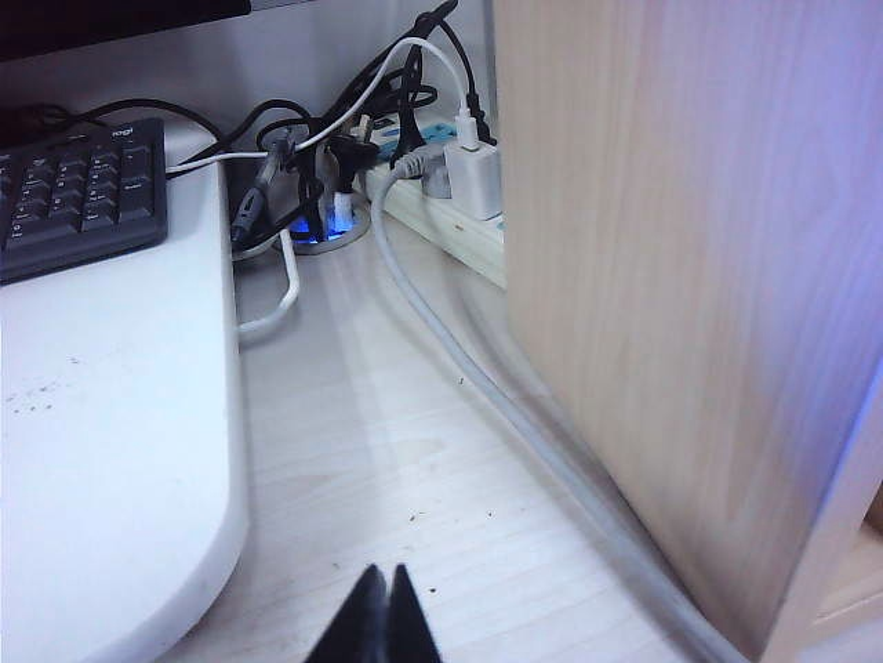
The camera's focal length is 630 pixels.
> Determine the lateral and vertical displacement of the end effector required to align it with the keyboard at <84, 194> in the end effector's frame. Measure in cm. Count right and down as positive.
[-20.7, 4.2]
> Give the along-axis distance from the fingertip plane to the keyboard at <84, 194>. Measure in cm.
28.5
